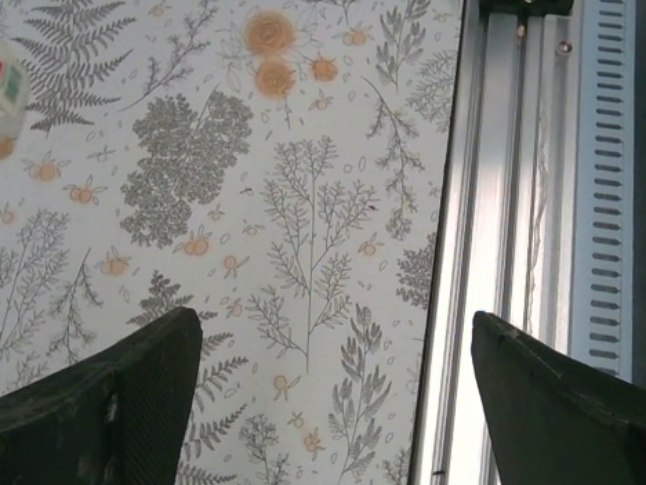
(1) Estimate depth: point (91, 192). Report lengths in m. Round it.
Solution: 0.40 m
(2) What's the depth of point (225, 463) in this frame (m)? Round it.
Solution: 0.34 m
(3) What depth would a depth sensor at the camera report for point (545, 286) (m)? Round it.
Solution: 0.36 m
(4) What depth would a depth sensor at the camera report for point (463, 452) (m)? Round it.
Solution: 0.33 m
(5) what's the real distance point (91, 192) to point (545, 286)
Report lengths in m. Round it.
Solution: 0.33 m
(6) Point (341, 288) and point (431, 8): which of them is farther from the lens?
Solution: point (431, 8)
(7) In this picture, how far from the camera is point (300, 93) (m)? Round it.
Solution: 0.41 m
